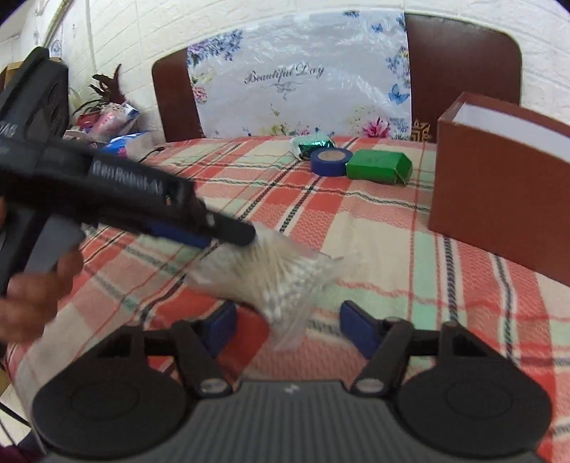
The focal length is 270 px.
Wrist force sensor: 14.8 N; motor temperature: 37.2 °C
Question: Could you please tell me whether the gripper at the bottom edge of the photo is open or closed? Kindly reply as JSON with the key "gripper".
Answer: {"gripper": "open"}

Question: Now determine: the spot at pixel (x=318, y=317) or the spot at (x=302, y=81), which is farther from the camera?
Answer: The spot at (x=302, y=81), I'd say.

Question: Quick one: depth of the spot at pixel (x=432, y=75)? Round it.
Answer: Somewhere near 0.32 meters.

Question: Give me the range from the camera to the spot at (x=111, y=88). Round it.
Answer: Maybe 0.60 meters.

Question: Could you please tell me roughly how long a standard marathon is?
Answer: About 42.2 kilometres

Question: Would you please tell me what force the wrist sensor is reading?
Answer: The wrist force sensor is reading 14.8 N.

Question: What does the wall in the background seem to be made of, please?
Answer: White-painted brick

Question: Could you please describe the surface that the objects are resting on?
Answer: The objects are resting on a striped tabletop with reddish and paler bands.

